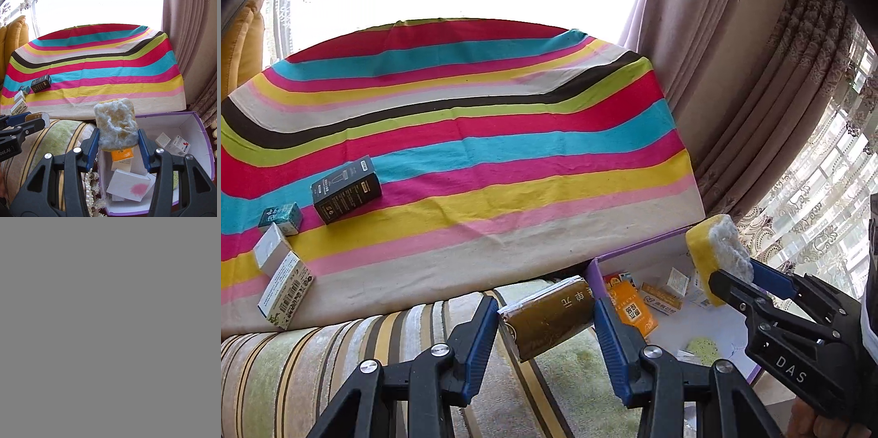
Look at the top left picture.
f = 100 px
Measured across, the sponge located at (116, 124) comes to 44 mm.
